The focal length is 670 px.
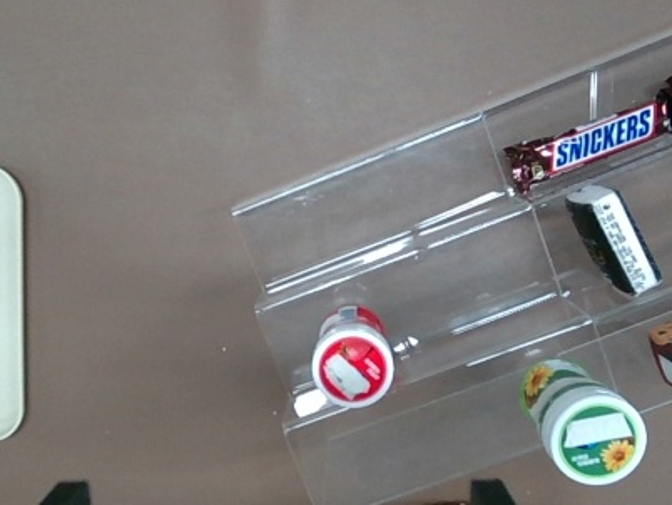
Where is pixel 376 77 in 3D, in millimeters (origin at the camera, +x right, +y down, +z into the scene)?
(34, -147, 559)

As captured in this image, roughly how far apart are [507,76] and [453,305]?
0.199 m

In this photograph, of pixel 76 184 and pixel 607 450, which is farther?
pixel 76 184

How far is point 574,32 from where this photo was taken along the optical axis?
0.551 metres

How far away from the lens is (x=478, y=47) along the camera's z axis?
1.816 ft

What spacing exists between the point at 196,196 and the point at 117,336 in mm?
148

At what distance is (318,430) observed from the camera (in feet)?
1.808

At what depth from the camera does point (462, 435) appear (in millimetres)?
521

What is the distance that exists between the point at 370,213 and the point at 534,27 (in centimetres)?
20.3

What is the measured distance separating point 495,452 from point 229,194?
303 mm

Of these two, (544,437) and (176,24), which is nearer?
(544,437)

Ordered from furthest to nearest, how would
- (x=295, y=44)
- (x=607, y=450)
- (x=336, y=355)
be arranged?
1. (x=295, y=44)
2. (x=336, y=355)
3. (x=607, y=450)

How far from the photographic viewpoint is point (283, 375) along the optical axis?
59.6cm

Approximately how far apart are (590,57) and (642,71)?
4.3cm

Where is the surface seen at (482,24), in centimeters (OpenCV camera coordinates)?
(12.1, -18.8, 55.2)

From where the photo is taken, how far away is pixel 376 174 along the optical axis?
566 millimetres

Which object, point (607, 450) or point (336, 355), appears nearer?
point (607, 450)

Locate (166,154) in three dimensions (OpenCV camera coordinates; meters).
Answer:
(-0.147, -0.085, 0.575)

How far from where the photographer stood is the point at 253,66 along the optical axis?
562mm

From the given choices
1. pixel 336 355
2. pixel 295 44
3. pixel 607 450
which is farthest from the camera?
pixel 295 44

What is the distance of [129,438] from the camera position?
61.0 cm

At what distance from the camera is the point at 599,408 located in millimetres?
339

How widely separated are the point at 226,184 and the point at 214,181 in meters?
0.011
